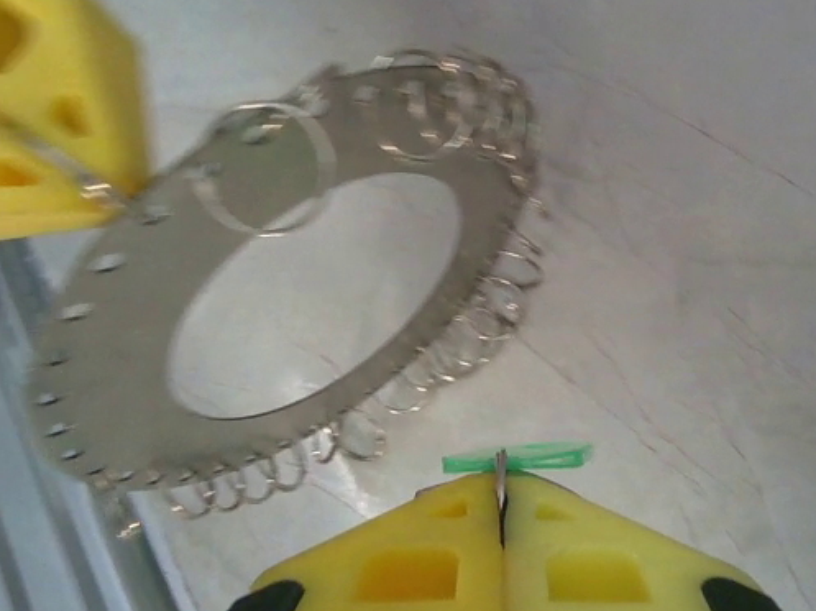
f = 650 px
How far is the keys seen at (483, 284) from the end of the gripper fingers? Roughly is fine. roughly 14cm
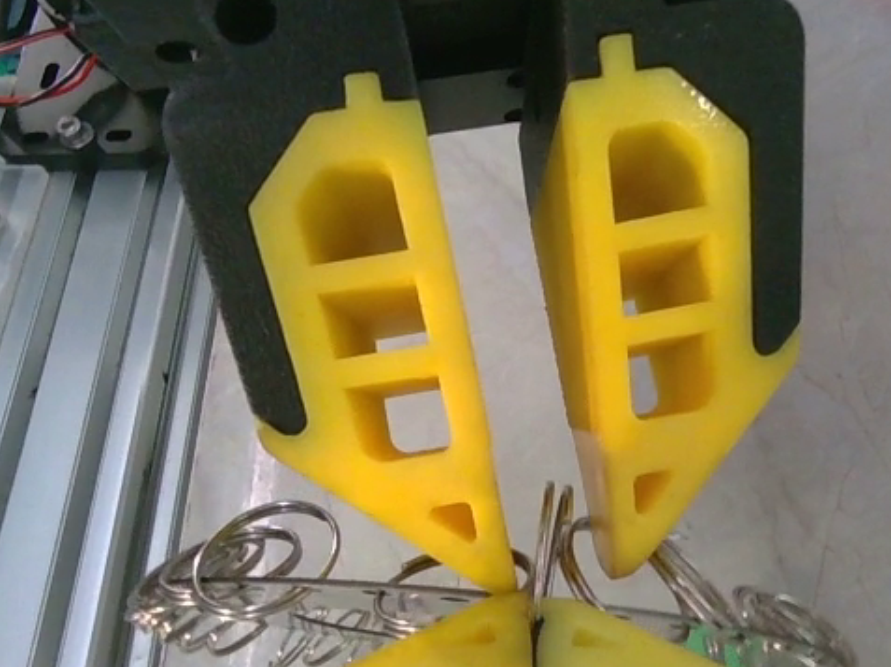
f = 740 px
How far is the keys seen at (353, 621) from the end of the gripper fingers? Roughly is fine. roughly 5cm
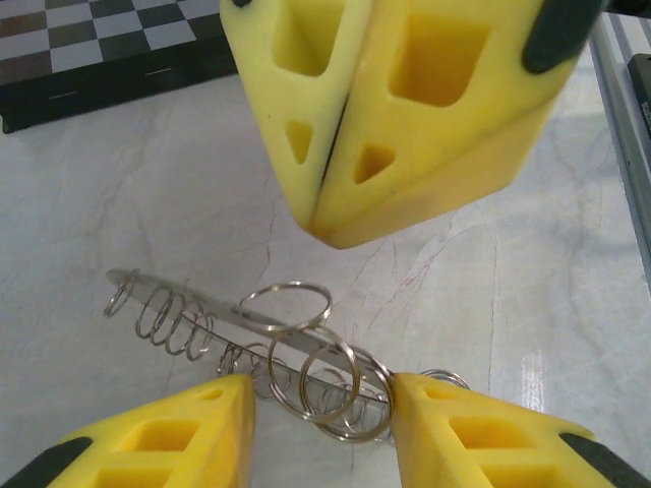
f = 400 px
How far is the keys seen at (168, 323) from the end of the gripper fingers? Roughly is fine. roughly 17cm
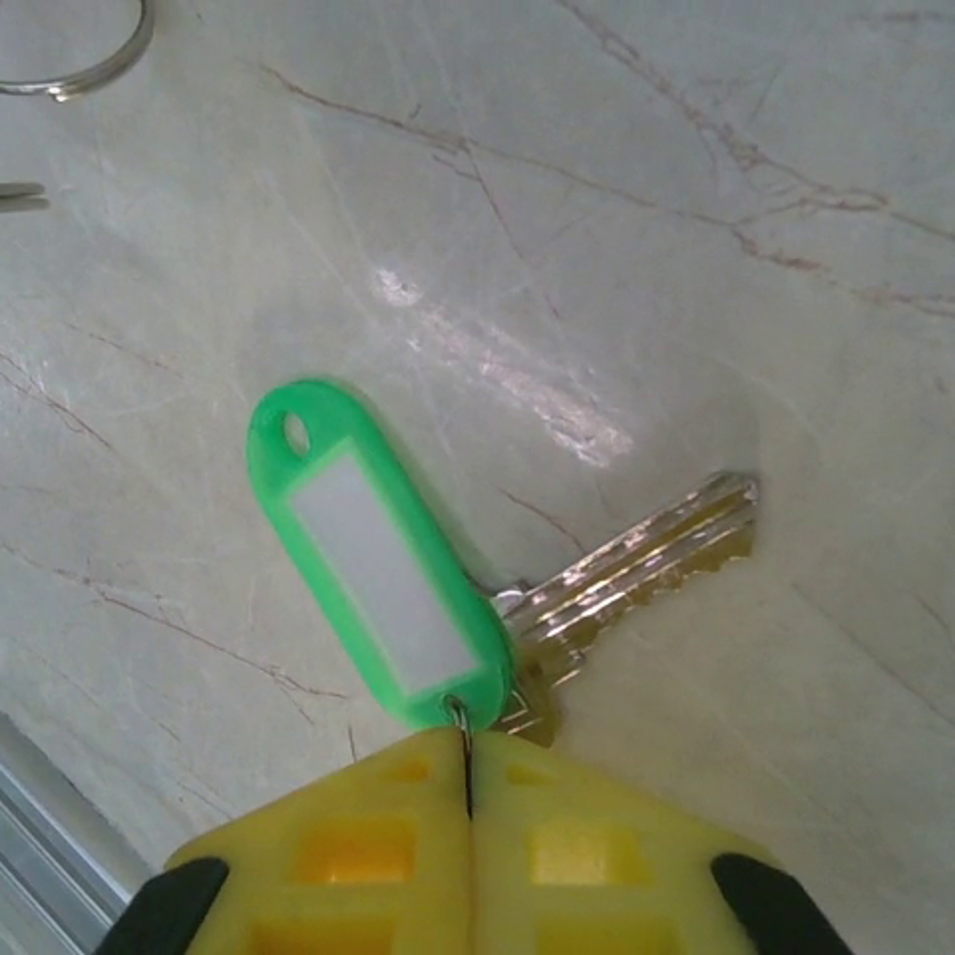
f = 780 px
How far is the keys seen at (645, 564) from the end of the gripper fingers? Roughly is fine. roughly 3cm
